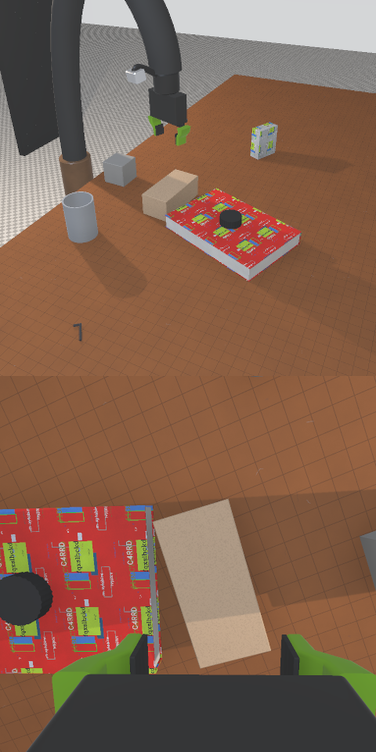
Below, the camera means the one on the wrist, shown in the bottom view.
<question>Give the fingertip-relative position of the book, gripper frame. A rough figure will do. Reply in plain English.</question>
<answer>It needs 158 mm left, 39 mm up and 146 mm forward.</answer>
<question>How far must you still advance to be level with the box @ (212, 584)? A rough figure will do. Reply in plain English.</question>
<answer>About 117 mm.</answer>
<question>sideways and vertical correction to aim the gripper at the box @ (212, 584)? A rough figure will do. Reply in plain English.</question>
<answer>Slide 2 mm left and 8 mm up.</answer>
